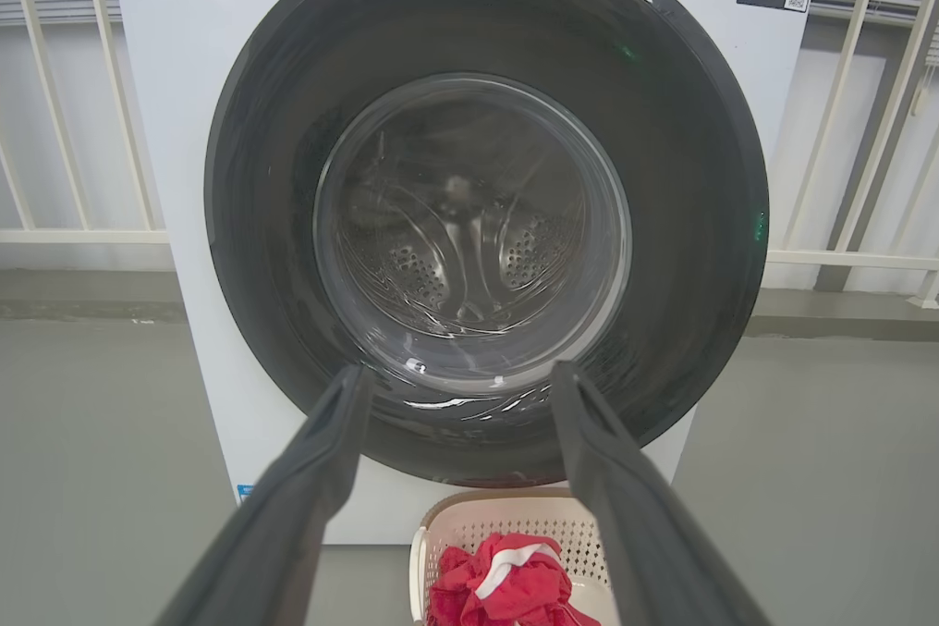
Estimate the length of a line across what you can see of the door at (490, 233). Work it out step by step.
True span ≈ 48.8 cm
Edges: (207, 233), (767, 233)
Span in pixels = 767 − 207 = 560 px
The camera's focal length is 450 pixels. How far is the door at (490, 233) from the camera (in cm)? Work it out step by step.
Depth = focal length × true span ÷ span in pixels = 450 × 48.8 ÷ 560 = 39.2 cm
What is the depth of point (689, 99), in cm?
32.5
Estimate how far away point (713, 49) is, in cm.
30.1
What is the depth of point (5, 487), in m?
0.770
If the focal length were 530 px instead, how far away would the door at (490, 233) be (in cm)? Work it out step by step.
Depth = focal length × true span ÷ span in pixels = 530 × 48.8 ÷ 560 = 46.2 cm
